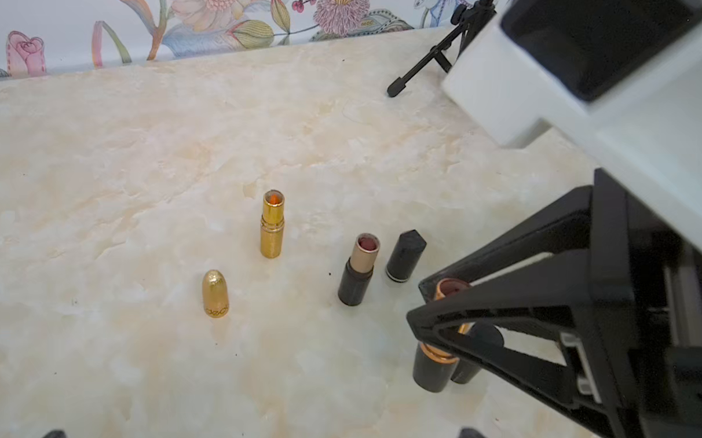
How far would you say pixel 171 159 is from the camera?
1.226 ft

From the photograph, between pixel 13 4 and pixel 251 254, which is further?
pixel 13 4

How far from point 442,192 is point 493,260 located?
0.249m

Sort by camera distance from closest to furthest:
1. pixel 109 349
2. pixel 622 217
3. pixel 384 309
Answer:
pixel 622 217 → pixel 109 349 → pixel 384 309

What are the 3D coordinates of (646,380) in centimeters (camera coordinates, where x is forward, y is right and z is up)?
(11.5, 7.1, -3.8)

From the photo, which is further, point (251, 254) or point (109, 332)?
point (251, 254)

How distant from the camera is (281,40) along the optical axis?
606mm

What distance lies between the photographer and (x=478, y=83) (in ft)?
0.352

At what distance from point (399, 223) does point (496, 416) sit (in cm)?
16.2

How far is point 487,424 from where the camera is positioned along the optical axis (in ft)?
0.900

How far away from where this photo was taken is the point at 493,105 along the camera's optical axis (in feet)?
0.354

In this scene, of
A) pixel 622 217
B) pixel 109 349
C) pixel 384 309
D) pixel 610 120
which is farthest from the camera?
pixel 384 309

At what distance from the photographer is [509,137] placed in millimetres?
111

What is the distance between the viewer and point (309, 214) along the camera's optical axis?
363 mm

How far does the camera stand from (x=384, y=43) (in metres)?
0.618

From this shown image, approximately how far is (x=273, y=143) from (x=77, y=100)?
0.240 metres

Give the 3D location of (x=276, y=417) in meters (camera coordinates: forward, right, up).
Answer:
(0.242, -0.048, -0.119)

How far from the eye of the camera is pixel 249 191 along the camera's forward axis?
0.365 meters

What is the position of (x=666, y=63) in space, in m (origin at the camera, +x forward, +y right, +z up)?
(0.098, 0.063, 0.030)

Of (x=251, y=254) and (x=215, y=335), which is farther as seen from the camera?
(x=251, y=254)

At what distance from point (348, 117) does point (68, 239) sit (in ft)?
1.071

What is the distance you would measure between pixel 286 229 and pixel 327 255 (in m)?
0.043

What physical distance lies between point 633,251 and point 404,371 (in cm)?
18.0
